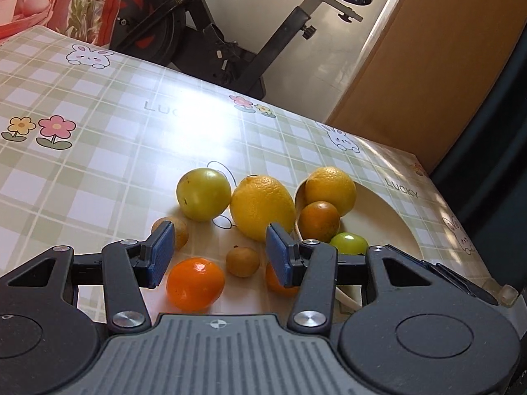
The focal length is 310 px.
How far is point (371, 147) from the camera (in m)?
0.575
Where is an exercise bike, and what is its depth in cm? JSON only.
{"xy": [150, 29], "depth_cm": 116.1}
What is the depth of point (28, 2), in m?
0.502
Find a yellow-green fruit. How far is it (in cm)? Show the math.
Location: (203, 189)
Edge pixels: (176, 194), (231, 194)
Span in the image = 231 - 176 = 55 px
Actual span ≈ 4.7 cm
Depth = focal length × actual span / span in the image = 310 × 4.7 / 55 = 26.5 cm
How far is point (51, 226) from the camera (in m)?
0.209
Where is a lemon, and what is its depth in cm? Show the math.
Location: (260, 201)
Edge pixels: (232, 217), (290, 196)
Span in the image = √((290 - 232)² + (217 - 196)²) = 62 px
Actual span ≈ 5.4 cm
Depth = focal length × actual span / span in the image = 310 × 5.4 / 62 = 27.0 cm
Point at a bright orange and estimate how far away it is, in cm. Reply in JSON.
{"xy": [196, 281], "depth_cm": 19.1}
